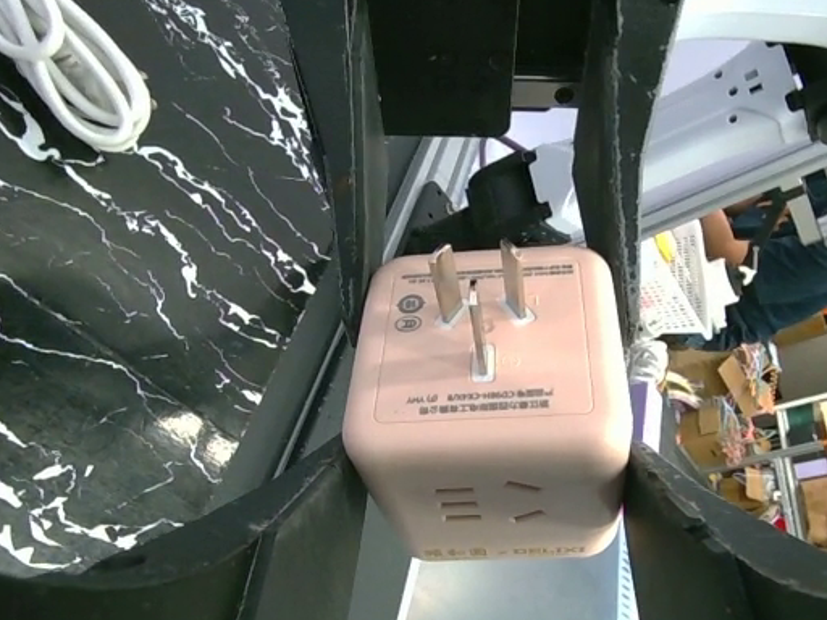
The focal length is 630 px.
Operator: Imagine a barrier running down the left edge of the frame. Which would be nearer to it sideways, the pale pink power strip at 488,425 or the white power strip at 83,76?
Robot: The white power strip
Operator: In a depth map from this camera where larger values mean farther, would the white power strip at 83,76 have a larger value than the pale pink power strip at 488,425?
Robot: Yes
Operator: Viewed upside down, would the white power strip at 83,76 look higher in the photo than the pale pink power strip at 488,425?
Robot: No
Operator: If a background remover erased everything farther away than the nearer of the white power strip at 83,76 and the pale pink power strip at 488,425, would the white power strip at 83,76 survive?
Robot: No
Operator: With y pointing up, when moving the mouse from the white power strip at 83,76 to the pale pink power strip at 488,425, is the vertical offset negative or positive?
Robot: Negative
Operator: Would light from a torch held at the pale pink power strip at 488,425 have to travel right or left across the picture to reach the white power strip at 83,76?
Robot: Left
